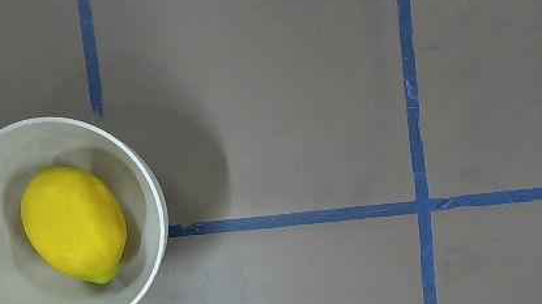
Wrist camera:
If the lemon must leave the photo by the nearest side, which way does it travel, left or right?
Left
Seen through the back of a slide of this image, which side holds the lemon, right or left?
Right
